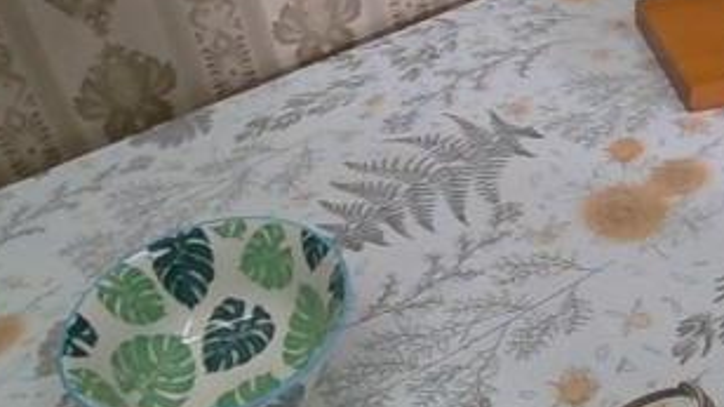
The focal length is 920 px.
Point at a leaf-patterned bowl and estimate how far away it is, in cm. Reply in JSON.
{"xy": [200, 339], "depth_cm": 43.1}
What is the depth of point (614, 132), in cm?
53.8
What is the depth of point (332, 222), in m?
0.508
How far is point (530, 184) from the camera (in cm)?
51.1
